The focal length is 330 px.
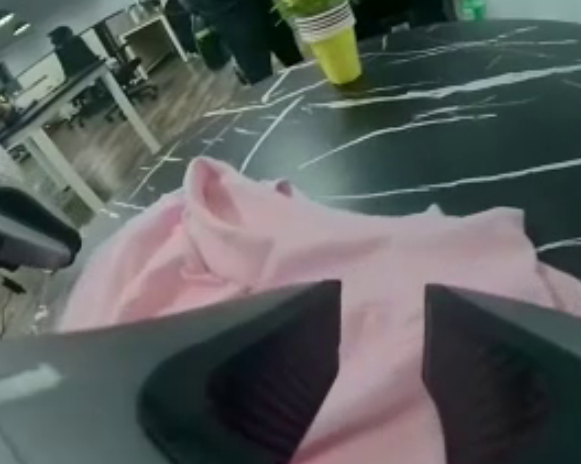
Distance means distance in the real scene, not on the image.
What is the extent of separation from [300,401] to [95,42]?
4.773 metres

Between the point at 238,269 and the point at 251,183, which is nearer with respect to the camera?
the point at 238,269

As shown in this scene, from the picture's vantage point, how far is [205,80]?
127.34 inches

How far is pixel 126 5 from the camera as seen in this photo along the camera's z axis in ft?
12.954

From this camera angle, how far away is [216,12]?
1455 millimetres

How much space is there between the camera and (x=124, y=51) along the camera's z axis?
141.50 inches

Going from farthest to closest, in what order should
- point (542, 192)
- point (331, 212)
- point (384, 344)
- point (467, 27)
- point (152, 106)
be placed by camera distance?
1. point (152, 106)
2. point (467, 27)
3. point (331, 212)
4. point (542, 192)
5. point (384, 344)

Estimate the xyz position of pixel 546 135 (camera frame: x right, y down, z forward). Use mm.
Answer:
(209, -69, 212)

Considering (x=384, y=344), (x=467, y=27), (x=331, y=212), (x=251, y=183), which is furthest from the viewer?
(x=467, y=27)

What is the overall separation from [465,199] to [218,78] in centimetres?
332.7

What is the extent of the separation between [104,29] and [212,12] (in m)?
3.205

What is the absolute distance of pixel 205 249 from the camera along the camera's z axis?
0.262 metres

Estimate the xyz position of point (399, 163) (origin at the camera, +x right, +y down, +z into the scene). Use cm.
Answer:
(9.4, -5.7, 27.7)

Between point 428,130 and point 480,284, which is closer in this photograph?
point 480,284

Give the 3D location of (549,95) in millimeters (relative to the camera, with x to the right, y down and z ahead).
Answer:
(241, -117, 231)

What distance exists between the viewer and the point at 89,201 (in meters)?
1.827

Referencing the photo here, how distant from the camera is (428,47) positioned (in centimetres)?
38.8

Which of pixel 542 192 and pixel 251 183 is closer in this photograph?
pixel 542 192

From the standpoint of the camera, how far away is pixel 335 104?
0.389 m

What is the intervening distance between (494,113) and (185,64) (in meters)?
4.593

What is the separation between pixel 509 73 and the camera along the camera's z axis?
276 mm

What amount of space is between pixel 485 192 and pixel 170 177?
0.387 meters

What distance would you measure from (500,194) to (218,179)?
25.2 cm
